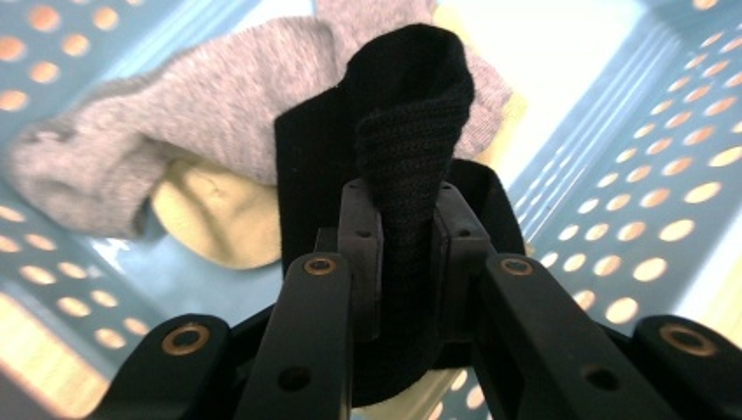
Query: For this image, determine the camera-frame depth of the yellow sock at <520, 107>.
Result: about 179mm
